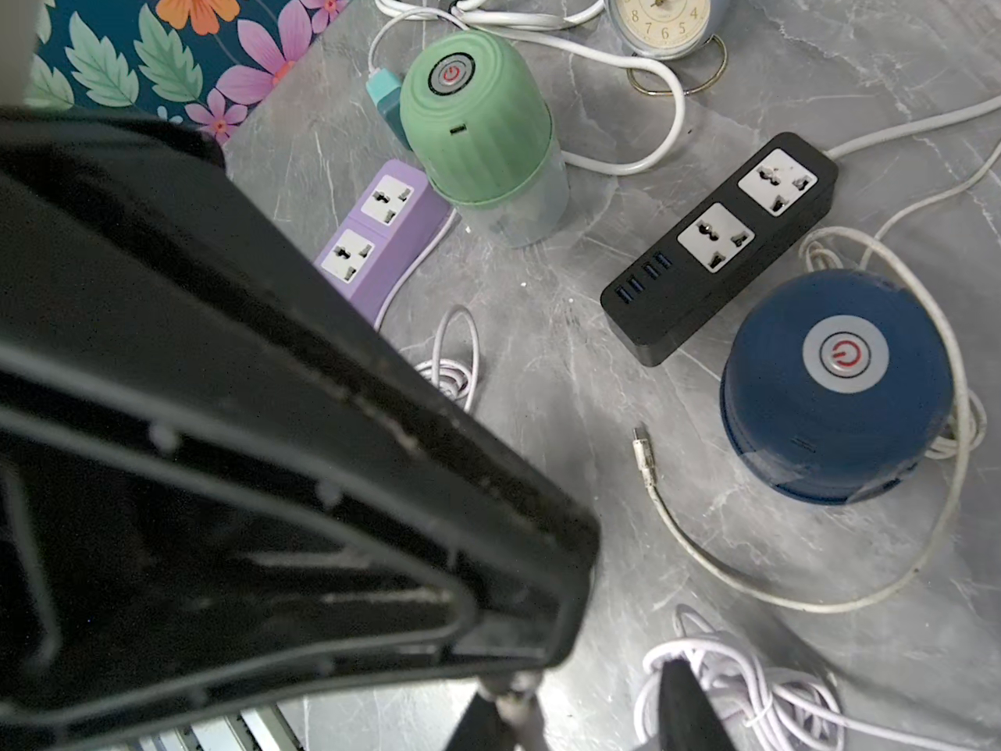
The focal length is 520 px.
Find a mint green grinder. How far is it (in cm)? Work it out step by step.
Location: (474, 112)
Edge pixels: (426, 171), (548, 110)
Size in pixels = sqrt((548 - 426)**2 + (171 - 110)**2) = 136 px
True size ~ 8.1 cm
Distance = focal length * true size / size in pixels = 520 * 8.1 / 136 = 31.0 cm
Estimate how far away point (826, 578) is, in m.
0.276
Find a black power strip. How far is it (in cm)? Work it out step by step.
Location: (771, 199)
Edge pixels: (619, 337), (823, 155)
Size in pixels = sqrt((823 - 619)**2 + (337 - 155)**2) = 273 px
True size ~ 16.1 cm
Distance = focal length * true size / size in pixels = 520 * 16.1 / 273 = 30.7 cm
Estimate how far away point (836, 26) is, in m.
0.382
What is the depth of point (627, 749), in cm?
27.4
